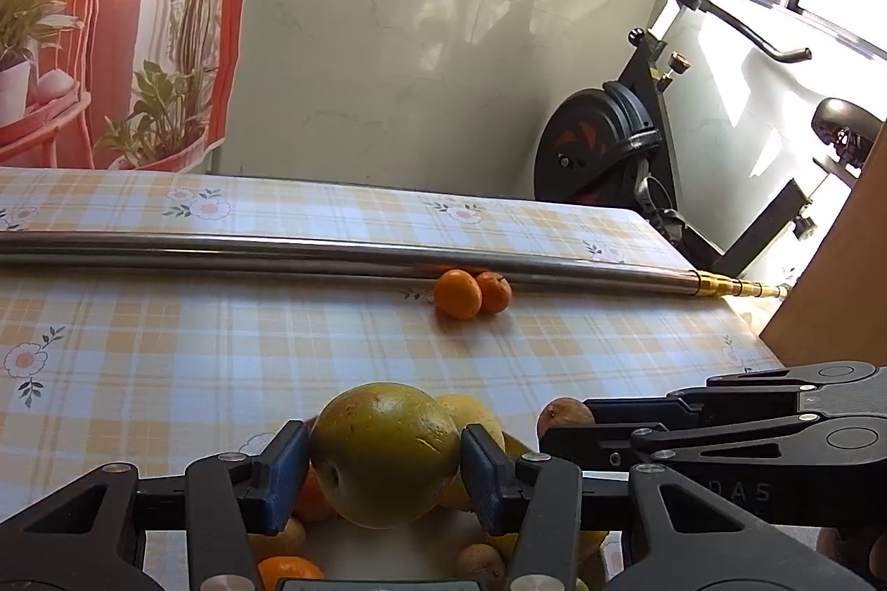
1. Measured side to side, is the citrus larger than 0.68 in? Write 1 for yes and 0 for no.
1
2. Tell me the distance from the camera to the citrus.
Around 5.2 in
